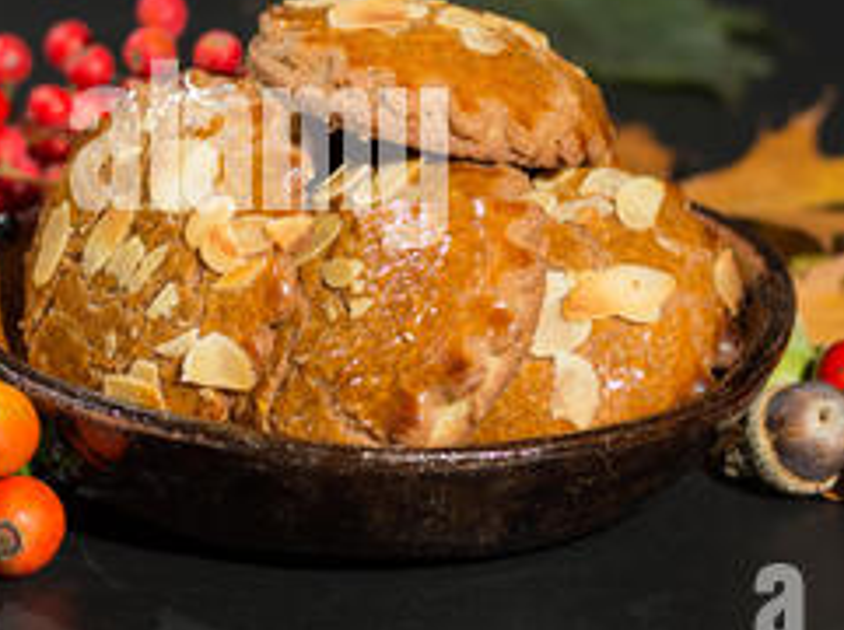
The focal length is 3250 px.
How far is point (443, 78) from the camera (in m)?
0.58
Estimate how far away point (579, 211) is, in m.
0.60
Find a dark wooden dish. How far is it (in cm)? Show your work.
Pixel: (372, 481)
Opposite edges: (64, 453), (751, 397)
Span in pixels = sqrt((751 - 64)^2 + (453 - 397)^2) = 689 px
Actual span ≈ 12.2 cm
Distance = focal length * actual span / span in pixels = 3250 * 12.2 / 689 = 57.5 cm
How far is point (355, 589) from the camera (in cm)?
59.0
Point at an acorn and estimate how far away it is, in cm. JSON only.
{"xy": [803, 435], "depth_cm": 62.4}
